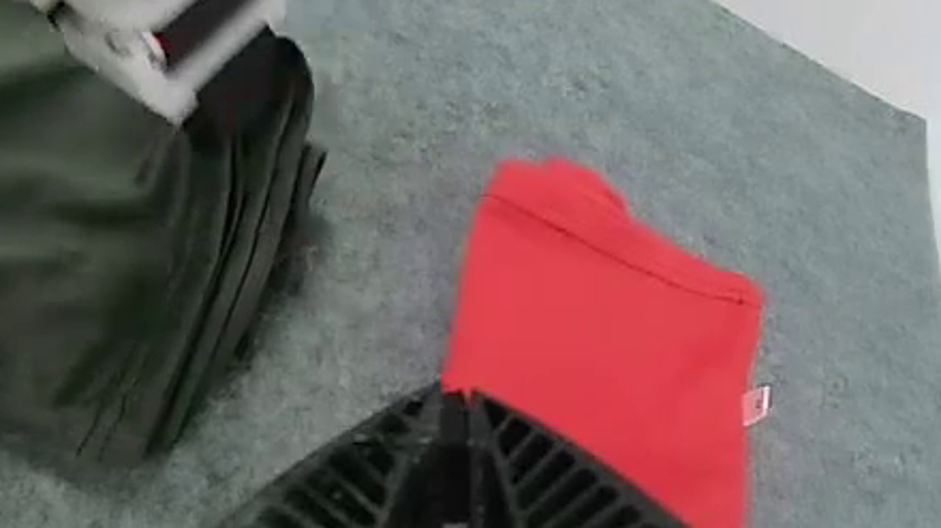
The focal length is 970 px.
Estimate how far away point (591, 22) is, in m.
0.56
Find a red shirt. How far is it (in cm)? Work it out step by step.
Location: (597, 347)
Opposite edges: (467, 249), (754, 422)
Span in pixels = sqrt((754 - 467)^2 + (422 - 249)^2) = 335 px
Real span ≈ 15.1 cm
Distance = focal length * real span / span in pixels = 970 * 15.1 / 335 = 43.7 cm
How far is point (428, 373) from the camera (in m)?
0.39
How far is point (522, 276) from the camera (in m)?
0.41
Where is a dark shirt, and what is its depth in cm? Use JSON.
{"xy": [33, 251], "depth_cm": 32.2}
